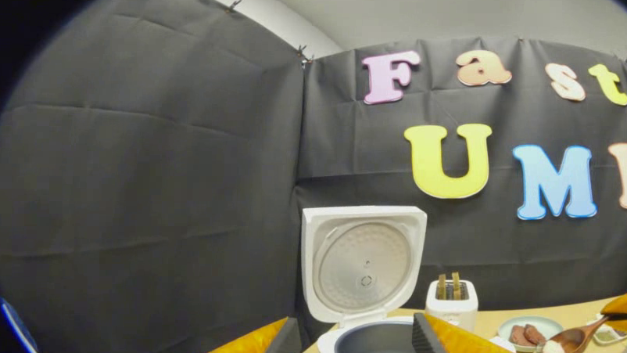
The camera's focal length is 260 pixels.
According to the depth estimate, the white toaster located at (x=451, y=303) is 47.1 cm from the camera.
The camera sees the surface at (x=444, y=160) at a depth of 88.8 cm.
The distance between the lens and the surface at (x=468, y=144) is 83.8 cm.
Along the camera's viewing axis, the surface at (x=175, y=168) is 74.1 cm out.
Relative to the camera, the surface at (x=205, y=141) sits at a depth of 85.8 cm.
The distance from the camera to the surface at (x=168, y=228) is 68.0 cm.
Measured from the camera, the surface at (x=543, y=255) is 56.9 cm away.
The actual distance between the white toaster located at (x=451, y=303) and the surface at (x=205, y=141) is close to 97.4 cm.
